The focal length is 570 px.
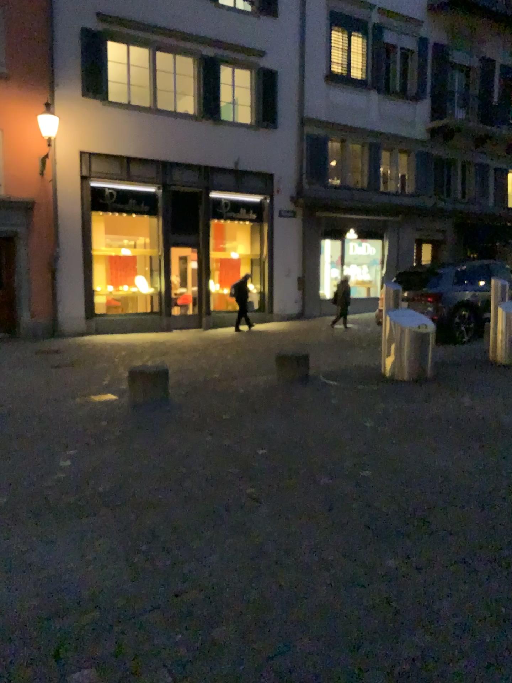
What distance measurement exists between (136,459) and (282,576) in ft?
7.30

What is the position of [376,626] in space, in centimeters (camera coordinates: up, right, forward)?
(-112, 46, 219)

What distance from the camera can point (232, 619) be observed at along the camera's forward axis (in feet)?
7.43

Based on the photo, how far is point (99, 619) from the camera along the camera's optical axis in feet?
7.51

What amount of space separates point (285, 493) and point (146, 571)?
1.23m

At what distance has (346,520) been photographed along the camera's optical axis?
321cm

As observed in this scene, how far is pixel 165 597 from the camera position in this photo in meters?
2.44

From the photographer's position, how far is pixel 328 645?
2080 millimetres

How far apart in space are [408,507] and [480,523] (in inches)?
16.2

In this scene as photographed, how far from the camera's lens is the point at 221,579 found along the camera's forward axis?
2.58 m

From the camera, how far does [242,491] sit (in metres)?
3.76

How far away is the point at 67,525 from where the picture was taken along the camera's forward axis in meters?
3.23

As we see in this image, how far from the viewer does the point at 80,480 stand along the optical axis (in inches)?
159

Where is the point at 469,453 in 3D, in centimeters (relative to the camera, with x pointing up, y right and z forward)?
(-90, 162, 431)

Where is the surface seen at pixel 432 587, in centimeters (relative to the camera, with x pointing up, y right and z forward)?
(-109, 77, 247)
